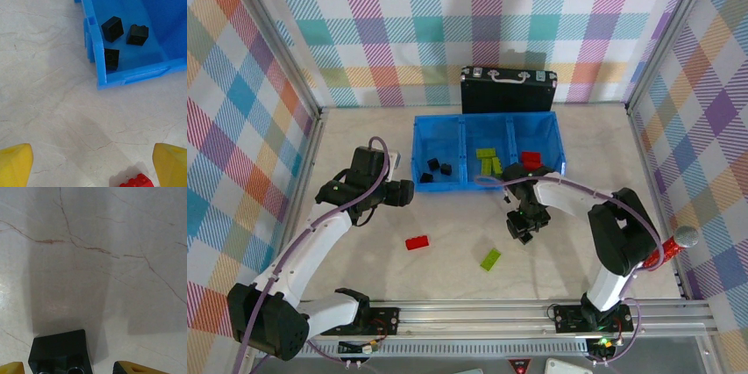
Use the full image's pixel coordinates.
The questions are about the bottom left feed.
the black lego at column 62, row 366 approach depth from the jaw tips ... 5 mm.
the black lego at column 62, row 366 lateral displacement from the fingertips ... 3 mm to the left.
